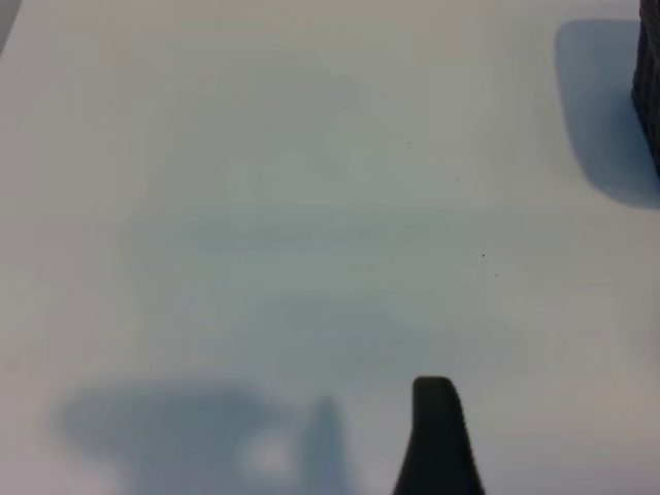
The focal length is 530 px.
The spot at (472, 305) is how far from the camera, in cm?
Around 28.0cm.
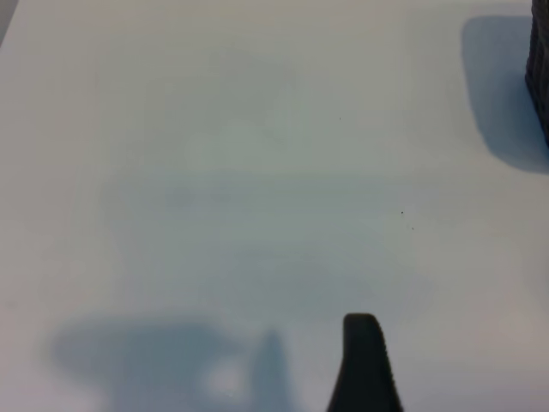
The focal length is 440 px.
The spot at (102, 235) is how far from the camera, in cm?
Around 28.7cm.
